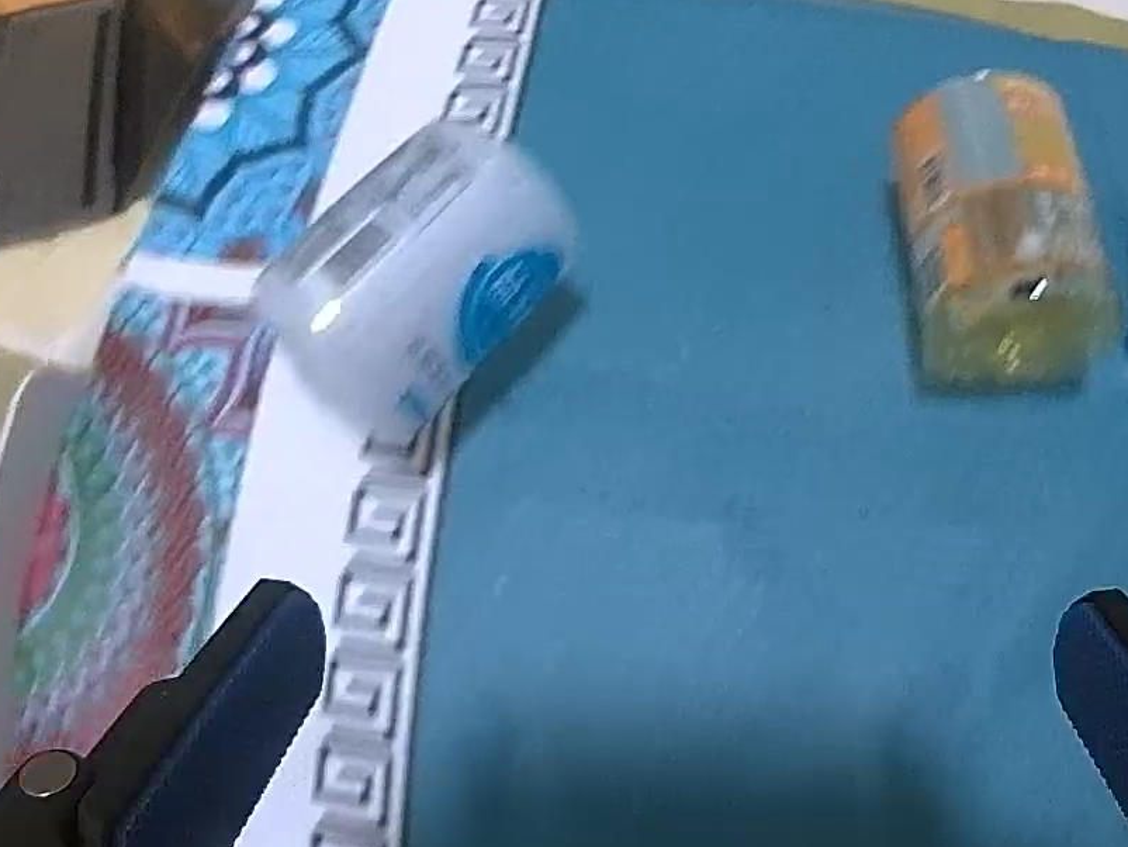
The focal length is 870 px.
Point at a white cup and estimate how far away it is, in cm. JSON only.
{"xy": [421, 284], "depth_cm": 20.2}
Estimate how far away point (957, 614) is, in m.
0.228
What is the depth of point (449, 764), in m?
0.201
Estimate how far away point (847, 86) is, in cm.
31.2
